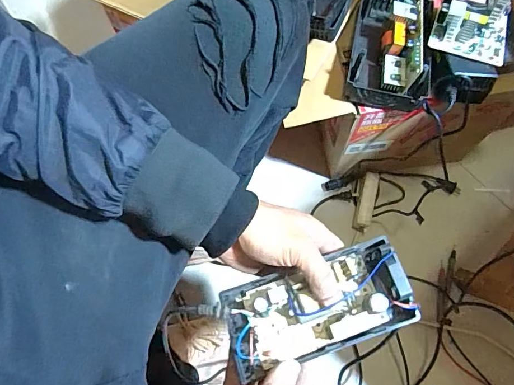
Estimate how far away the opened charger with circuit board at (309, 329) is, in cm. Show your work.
Edges: (229, 348), (409, 280)
Actual span ≈ 17.6 cm
Apparent span = sqrt((409 - 229)^2 + (348 - 280)^2) = 192 px
Focal length ≈ 380 px
Distance from the camera = focal length * actual span / apparent span = 380 * 17.6 / 192 = 34.8 cm
